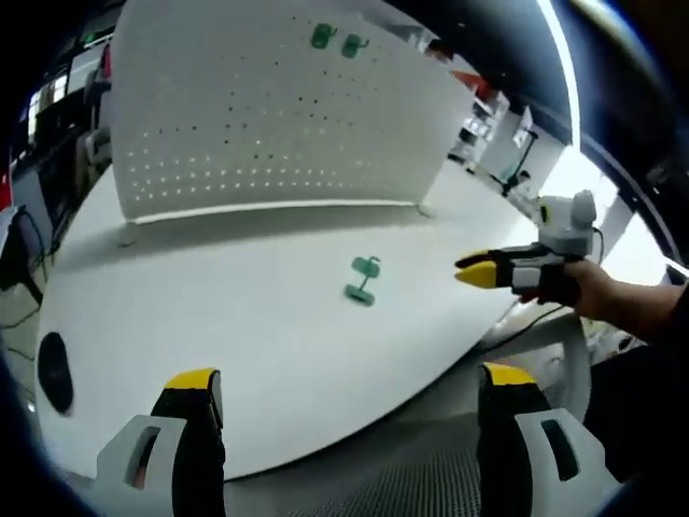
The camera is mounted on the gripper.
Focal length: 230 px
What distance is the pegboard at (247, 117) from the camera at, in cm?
26.0
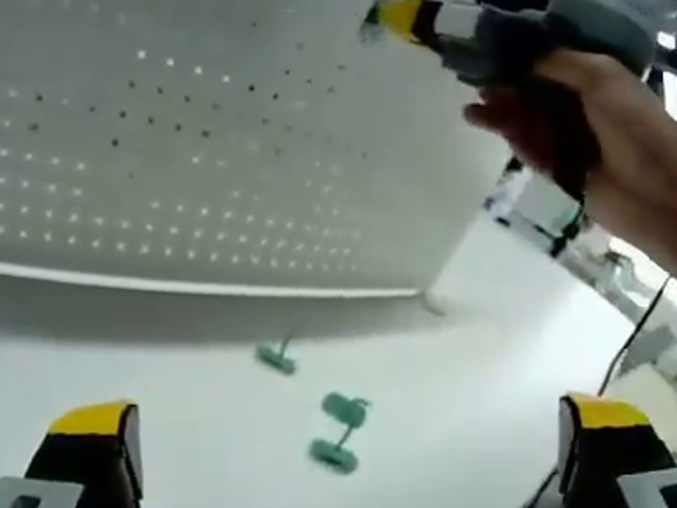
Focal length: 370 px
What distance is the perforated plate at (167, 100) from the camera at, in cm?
26.8
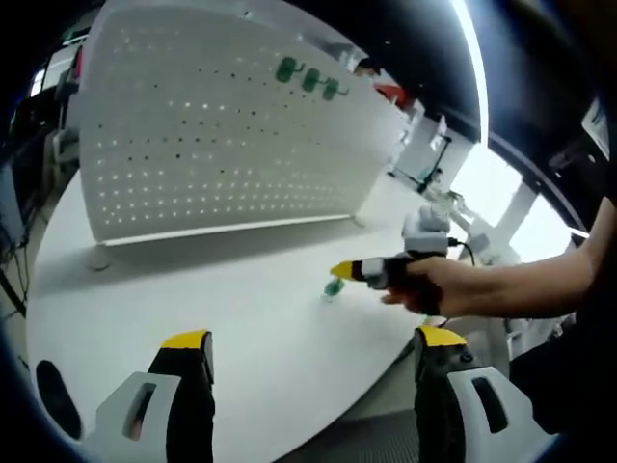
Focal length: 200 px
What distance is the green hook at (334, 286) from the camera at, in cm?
33.3
